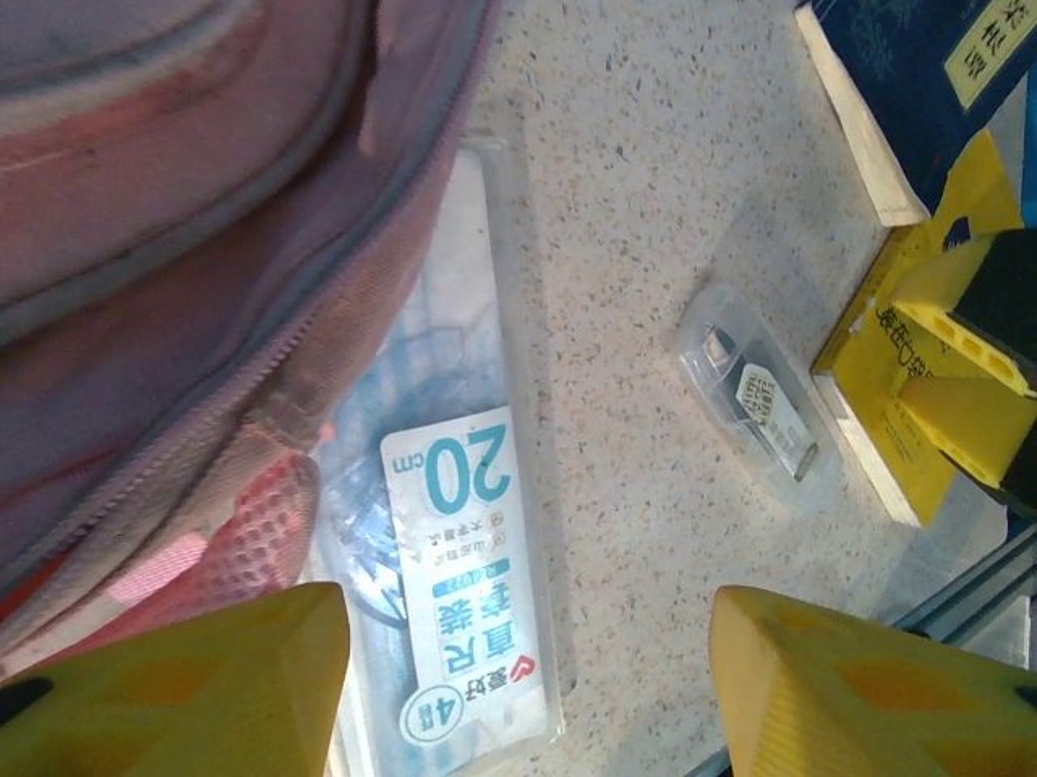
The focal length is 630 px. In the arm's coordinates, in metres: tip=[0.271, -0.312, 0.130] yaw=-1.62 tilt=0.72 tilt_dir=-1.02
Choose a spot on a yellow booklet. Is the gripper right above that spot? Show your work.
Yellow booklet: pixel (877, 347)
Where the gripper would land: (307, 479)
Offset right in the image ≈ 0.300 m
Offset up in the image ≈ 0.035 m
Image right, in the arm's axes = (cos(yaw), sin(yaw)) = (cos(-1.62), sin(-1.62)) = (-0.049, -0.999)
Image up, in the arm's axes = (-sin(yaw), cos(yaw)) = (0.999, -0.049)
Move = offset right × image right + offset up × image up = 0.300 × (-0.049, -0.999) + 0.035 × (0.999, -0.049) = (0.020, -0.301) m
New position = tip + move = (0.271, -0.312) + (0.020, -0.301) = (0.291, -0.613) m
Length of the move = √(0.020² + (-0.301)²) = 0.302 m
Lined up (within 0.02 m)? 0.302 ≥ 0.02, so no
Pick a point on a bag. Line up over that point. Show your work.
Bag: pixel (170, 376)
Where the gripper would land: (307, 479)
Offset right in the image ≈ -0.040 m
Offset up in the image ≈ 0.034 m
Image right, in the arm's axes = (cos(yaw), sin(yaw)) = (cos(-1.62), sin(-1.62)) = (-0.049, -0.999)
Image up, in the arm's axes = (-sin(yaw), cos(yaw)) = (0.999, -0.049)
Move = offset right × image right + offset up × image up = -0.040 × (-0.049, -0.999) + 0.034 × (0.999, -0.049) = (0.036, 0.038) m
New position = tip + move = (0.271, -0.312) + (0.036, 0.038) = (0.307, -0.274) m
Length of the move = √(0.036² + 0.038²) = 0.052 m
Lined up before moving (within 0.02 m)? 0.052 ≥ 0.02, so no
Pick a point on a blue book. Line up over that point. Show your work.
Blue book: pixel (916, 72)
Where the gripper would land: (307, 479)
Offset right in the image ≈ 0.311 m
Offset up in the image ≈ 0.178 m
Image right, in the arm's axes = (cos(yaw), sin(yaw)) = (cos(-1.62), sin(-1.62)) = (-0.049, -0.999)
Image up, in the arm's axes = (-sin(yaw), cos(yaw)) = (0.999, -0.049)
Move = offset right × image right + offset up × image up = 0.311 × (-0.049, -0.999) + 0.178 × (0.999, -0.049) = (0.163, -0.319) m
New position = tip + move = (0.271, -0.312) + (0.163, -0.319) = (0.434, -0.631) m
Length of the move = √(0.163² + (-0.319)²) = 0.358 m
Lined up before moving (within 0.02 m)? 0.358 ≥ 0.02, so no
